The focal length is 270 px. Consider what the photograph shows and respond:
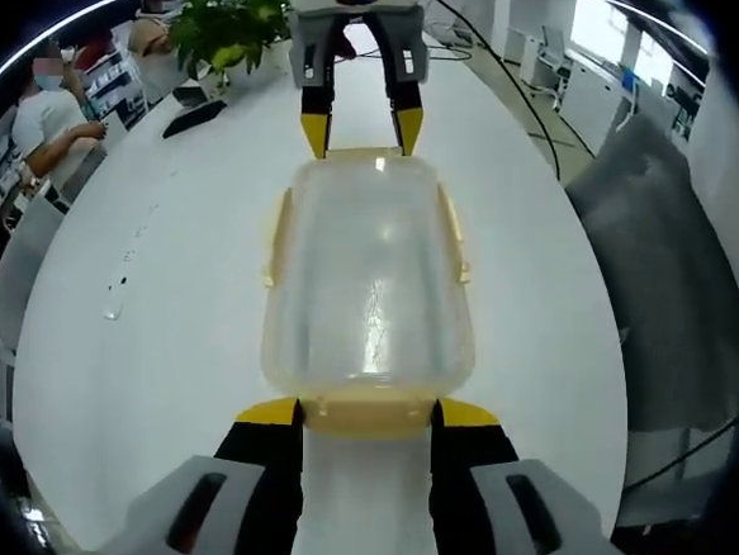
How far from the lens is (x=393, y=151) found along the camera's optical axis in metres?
0.197

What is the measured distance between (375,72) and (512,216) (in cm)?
48.8

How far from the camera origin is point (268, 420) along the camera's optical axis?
8.4 centimetres

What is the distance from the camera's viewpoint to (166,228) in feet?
0.918

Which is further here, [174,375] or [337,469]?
[174,375]

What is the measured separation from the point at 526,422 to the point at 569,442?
0.055m

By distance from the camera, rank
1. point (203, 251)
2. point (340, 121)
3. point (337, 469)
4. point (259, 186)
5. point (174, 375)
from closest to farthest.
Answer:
point (337, 469), point (174, 375), point (203, 251), point (259, 186), point (340, 121)

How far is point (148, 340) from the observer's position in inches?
8.11

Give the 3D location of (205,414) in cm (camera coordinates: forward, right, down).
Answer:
(17.4, -13.8, 11.6)

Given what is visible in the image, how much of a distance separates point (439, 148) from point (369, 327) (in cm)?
26.1

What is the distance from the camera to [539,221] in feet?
0.838

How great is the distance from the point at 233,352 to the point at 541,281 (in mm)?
288

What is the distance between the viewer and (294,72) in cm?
14.3

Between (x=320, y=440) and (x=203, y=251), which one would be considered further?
(x=203, y=251)

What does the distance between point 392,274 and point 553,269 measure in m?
0.171

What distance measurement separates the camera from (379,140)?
0.332 meters

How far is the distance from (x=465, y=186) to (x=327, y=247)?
7.10 inches

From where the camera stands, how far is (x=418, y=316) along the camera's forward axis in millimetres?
190

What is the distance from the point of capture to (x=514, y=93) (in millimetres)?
2242

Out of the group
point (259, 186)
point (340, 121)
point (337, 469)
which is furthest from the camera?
point (340, 121)

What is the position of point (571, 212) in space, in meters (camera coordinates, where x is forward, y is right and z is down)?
(0.263, 0.257, -0.083)

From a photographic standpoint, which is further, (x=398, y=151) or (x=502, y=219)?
(x=502, y=219)

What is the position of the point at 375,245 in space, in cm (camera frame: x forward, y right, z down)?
(20.5, 0.5, -2.5)
